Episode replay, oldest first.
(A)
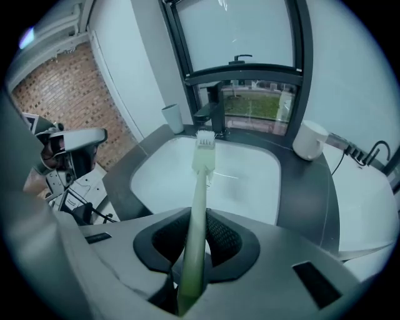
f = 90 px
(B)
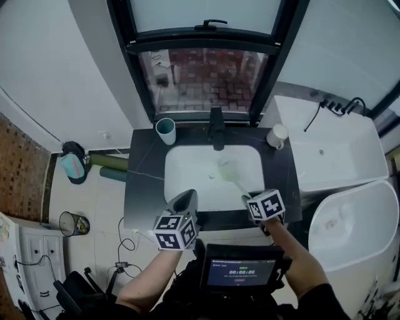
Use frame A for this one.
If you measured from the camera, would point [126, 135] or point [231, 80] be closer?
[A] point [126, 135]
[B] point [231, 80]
[B]
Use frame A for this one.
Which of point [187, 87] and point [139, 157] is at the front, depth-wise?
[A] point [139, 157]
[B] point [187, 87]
[A]
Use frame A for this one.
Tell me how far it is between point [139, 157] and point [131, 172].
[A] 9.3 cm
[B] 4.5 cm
[A]
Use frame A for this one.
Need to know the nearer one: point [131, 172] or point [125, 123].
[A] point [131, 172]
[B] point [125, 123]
[A]
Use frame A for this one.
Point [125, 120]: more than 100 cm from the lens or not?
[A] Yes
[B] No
[A]
